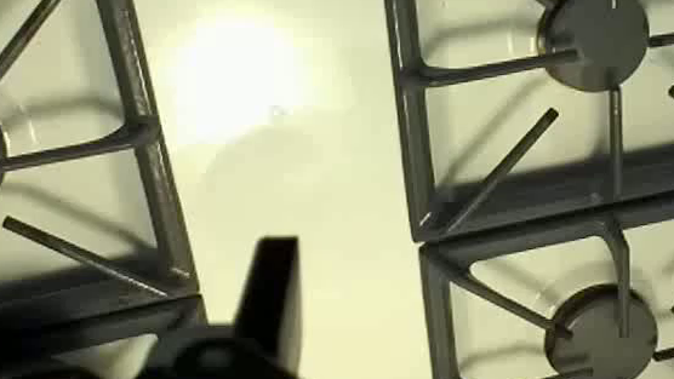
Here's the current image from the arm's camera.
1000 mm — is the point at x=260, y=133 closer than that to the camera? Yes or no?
yes
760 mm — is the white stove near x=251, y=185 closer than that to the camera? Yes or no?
yes
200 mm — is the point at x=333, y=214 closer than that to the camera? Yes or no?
no
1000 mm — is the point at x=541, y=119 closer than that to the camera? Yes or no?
yes
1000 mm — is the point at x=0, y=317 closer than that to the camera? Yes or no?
yes
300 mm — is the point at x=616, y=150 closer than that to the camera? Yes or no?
no
